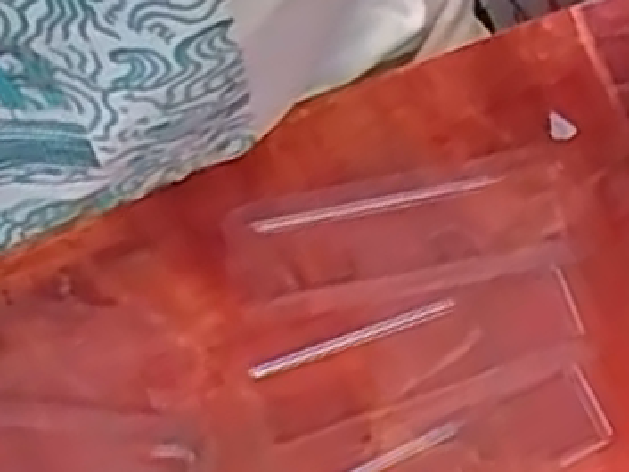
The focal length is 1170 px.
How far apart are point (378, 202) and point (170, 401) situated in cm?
10.9

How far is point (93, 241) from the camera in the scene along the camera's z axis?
1.506 ft

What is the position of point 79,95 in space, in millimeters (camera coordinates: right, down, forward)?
(-66, -40, 335)

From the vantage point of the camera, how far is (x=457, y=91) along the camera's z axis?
469 mm

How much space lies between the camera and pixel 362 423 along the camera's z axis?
43.5cm

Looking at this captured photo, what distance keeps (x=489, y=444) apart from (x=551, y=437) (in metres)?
0.023

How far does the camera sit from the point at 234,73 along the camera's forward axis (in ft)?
1.131

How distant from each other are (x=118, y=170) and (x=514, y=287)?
0.509 ft

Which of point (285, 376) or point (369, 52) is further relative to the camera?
point (369, 52)

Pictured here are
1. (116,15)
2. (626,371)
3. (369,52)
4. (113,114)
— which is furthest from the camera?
(369,52)

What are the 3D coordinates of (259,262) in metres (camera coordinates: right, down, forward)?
(-0.021, 0.010, 0.446)

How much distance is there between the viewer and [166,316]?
0.450 m

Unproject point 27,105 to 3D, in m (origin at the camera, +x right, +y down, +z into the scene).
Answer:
(-0.083, -0.038, 0.343)

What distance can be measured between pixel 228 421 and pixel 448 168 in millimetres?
129

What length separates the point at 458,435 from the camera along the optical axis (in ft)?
1.414

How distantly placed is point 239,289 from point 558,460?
0.135 metres

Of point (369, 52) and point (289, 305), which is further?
point (369, 52)

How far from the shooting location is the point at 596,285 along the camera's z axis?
438 millimetres

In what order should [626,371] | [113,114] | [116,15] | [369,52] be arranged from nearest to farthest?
[116,15] < [113,114] < [626,371] < [369,52]

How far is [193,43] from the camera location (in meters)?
0.316

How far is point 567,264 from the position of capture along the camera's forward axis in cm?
44.2

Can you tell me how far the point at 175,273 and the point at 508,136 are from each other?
0.465ft
